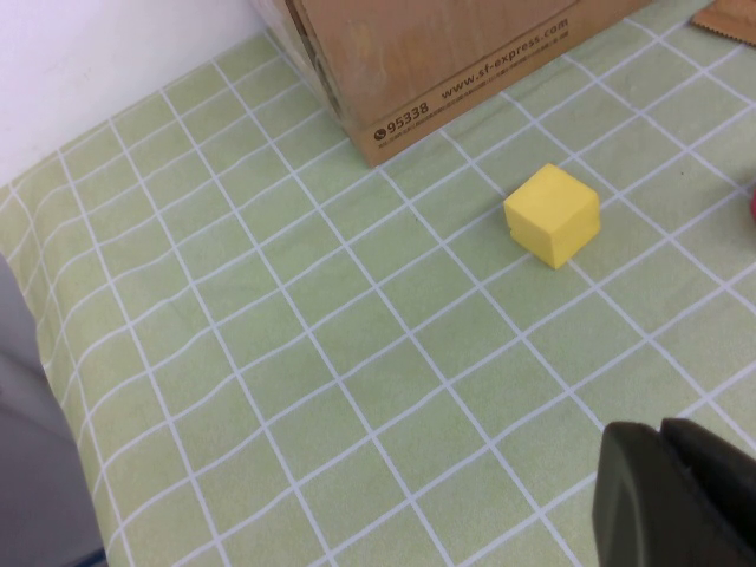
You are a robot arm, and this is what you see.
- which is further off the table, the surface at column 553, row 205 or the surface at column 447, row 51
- The surface at column 447, row 51 is higher.
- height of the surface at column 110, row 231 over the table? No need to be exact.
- It's 0 millimetres up.
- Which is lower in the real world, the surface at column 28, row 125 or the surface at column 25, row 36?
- The surface at column 28, row 125 is lower.
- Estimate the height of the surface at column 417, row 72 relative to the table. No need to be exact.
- It's 59 millimetres up.
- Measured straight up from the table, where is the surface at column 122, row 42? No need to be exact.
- Its height is 43 millimetres.
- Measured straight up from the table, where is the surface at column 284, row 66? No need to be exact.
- It's 0 millimetres up.
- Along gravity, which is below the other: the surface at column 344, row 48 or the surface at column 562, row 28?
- It's the surface at column 562, row 28.
